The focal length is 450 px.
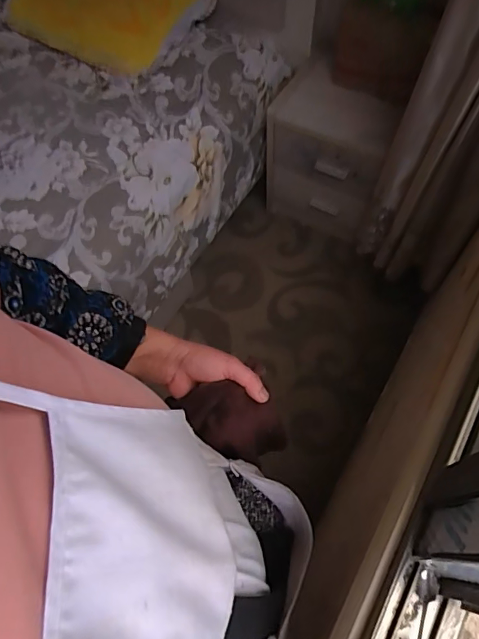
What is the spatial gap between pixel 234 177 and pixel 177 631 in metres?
1.33

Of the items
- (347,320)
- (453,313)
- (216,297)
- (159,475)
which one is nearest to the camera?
(159,475)

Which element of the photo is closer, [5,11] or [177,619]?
[177,619]

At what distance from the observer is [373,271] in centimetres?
141.7

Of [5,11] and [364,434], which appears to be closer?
[364,434]

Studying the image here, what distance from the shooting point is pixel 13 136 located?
129.6 centimetres

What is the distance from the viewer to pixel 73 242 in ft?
3.80

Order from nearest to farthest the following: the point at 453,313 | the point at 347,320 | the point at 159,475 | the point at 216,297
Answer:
1. the point at 159,475
2. the point at 453,313
3. the point at 347,320
4. the point at 216,297

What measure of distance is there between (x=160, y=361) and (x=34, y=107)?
48.10 inches

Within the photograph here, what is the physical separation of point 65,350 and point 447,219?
1096 millimetres

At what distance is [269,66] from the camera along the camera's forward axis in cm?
137.3

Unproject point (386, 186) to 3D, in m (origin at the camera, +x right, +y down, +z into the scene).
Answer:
(0.419, -0.378, 1.272)

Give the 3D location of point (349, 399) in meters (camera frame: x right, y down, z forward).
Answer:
(0.332, 0.243, 1.352)

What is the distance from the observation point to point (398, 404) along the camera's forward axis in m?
1.28

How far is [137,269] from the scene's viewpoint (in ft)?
4.00

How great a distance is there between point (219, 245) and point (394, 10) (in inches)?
34.00

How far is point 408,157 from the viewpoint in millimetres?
1169

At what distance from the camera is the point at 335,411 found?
135.1cm

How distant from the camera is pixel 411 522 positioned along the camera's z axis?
396 millimetres

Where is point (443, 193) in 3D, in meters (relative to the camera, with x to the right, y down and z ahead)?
(0.508, -0.314, 1.114)

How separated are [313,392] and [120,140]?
0.93 m

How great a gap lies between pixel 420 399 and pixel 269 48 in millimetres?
1119

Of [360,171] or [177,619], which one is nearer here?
[177,619]
